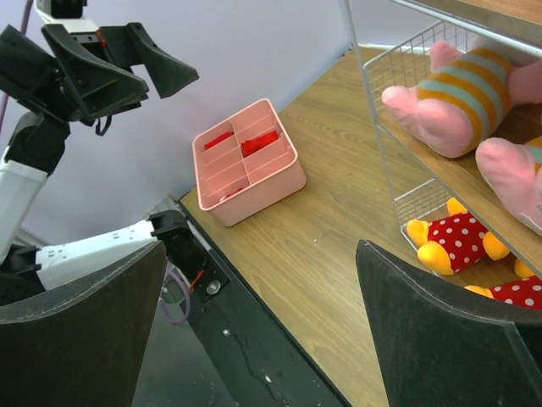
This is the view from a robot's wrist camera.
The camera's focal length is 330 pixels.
Of the pair pixel <487, 299> and pixel <168, 182>, the one farther out is pixel <168, 182>.
From the look of it, pixel <491, 84> is 0.263 m from the camera.
Straight-line distance, pixel <487, 299> to pixel <137, 55>: 0.477 m.
Pixel <137, 55> appears at a camera distance of 0.435 m.
The camera is separated from pixel <287, 197> by 0.735 m.
